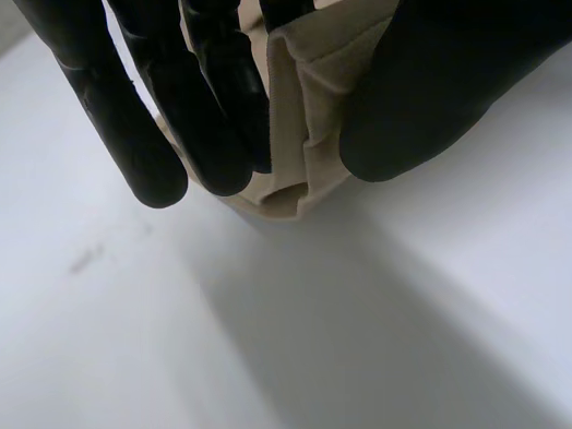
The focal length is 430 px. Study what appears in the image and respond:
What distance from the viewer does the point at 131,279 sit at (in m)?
0.268

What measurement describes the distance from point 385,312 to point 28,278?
25.5cm

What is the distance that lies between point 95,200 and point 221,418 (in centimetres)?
19.5

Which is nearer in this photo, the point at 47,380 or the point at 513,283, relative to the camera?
the point at 513,283

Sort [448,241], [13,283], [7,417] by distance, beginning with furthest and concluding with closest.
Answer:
[13,283] > [7,417] > [448,241]

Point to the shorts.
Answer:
[304,99]

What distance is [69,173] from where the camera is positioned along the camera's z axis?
360mm

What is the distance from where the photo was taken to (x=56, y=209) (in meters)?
0.337

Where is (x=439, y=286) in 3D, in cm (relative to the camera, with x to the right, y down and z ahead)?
(7.0, 3.3, 20.1)

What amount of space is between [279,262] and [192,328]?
0.060 meters

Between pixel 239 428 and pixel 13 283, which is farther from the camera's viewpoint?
pixel 13 283

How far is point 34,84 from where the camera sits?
530mm

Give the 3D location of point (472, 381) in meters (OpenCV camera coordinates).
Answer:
(0.076, 0.068, 0.180)

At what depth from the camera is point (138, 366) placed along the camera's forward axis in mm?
238

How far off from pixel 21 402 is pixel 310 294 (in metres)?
0.190

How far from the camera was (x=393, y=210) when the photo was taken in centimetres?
22.6

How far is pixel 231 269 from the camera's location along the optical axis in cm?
24.3

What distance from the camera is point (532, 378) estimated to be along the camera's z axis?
0.174 meters
